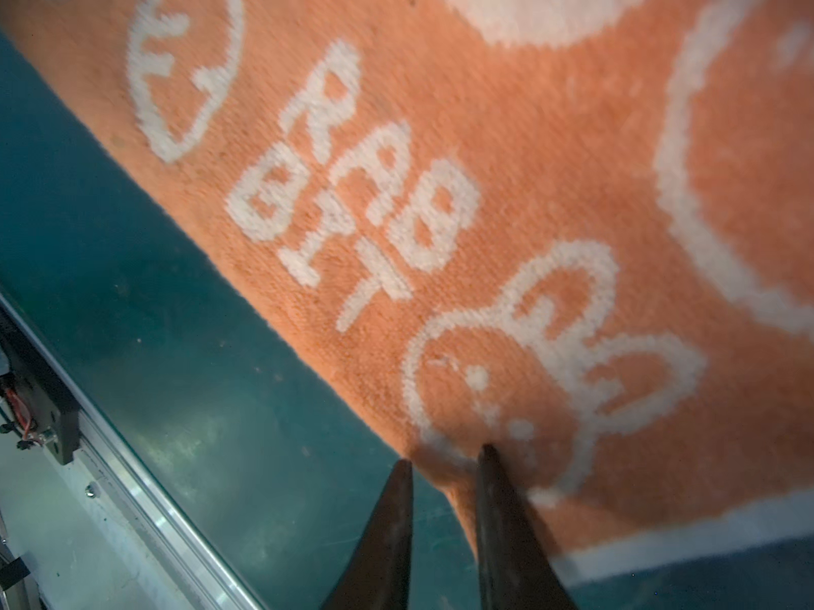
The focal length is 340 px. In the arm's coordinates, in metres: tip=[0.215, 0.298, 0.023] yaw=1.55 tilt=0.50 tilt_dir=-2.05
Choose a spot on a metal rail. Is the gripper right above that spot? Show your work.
Metal rail: at (158, 528)
Where the gripper would land: (443, 463)
Error right in the image ≈ -0.214 m
Error up in the image ≈ -0.135 m
Image right, in the arm's axes = (cos(yaw), sin(yaw)) = (cos(1.55), sin(1.55)) = (0.021, 1.000)
Image up, in the arm's axes = (-sin(yaw), cos(yaw)) = (-1.000, 0.021)
Move = error right × image right + error up × image up = -0.214 × (0.021, 1.000) + (-0.135) × (-1.000, 0.021) = (0.131, -0.217) m
Goal = tip + move = (0.215, 0.298) + (0.131, -0.217) = (0.346, 0.081) m
Length of the move = √(0.131² + (-0.217)²) = 0.253 m
Lined up (within 0.02 m)? 0.253 ≥ 0.02, so no
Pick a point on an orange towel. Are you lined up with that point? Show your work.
Orange towel: at (528, 185)
Where the gripper would land: (443, 463)
Error right in the image ≈ 0.020 m
Error up in the image ≈ 0.073 m
Image right, in the arm's axes = (cos(yaw), sin(yaw)) = (cos(1.55), sin(1.55)) = (0.021, 1.000)
Image up, in the arm's axes = (-sin(yaw), cos(yaw)) = (-1.000, 0.021)
Move = error right × image right + error up × image up = 0.020 × (0.021, 1.000) + 0.073 × (-1.000, 0.021) = (-0.073, 0.022) m
Goal = tip + move = (0.215, 0.298) + (-0.073, 0.022) = (0.142, 0.320) m
Length of the move = √((-0.073)² + 0.022²) = 0.076 m
Lined up (within 0.02 m)? 0.076 ≥ 0.02, so no
